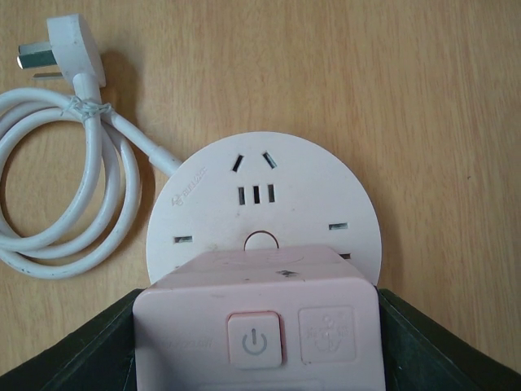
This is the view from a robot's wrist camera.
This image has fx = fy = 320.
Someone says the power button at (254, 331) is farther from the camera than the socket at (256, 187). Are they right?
no

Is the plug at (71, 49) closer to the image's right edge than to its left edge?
no

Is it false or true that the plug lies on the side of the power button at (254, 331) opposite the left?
false

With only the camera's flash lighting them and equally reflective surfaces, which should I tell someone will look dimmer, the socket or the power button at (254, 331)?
the socket

